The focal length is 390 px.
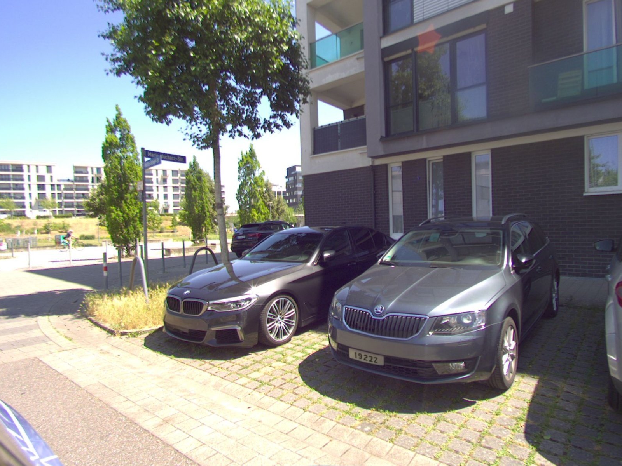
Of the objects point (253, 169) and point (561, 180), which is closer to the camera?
point (561, 180)

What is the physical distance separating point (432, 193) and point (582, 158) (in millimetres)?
3596

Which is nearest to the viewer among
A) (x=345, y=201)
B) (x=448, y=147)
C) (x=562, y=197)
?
(x=562, y=197)

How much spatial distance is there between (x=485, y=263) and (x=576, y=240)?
4252mm

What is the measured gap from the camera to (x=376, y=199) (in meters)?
11.7

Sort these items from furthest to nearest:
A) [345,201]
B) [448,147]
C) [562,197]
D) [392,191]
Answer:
[345,201]
[392,191]
[448,147]
[562,197]

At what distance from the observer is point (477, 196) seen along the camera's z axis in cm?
991

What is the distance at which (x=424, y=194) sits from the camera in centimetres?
1070

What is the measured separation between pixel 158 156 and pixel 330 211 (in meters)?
6.40

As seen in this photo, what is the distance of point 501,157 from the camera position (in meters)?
9.35

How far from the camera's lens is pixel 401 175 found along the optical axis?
11.2m

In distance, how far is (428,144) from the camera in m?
9.93

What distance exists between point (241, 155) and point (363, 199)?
17.5 meters

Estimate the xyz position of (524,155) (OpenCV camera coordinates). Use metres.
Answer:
(5.10, -1.79, 9.04)

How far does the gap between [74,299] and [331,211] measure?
7530mm

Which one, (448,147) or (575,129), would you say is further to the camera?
(448,147)

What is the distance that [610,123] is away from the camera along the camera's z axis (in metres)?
7.84

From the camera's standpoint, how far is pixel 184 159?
8.18 meters

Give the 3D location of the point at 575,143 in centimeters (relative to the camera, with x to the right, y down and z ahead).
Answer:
(582, -192, 829)

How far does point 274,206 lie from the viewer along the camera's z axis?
51420 millimetres

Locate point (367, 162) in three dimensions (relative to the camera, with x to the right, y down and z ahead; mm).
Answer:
(1742, -2096, 11859)

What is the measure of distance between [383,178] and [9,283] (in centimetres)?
1182
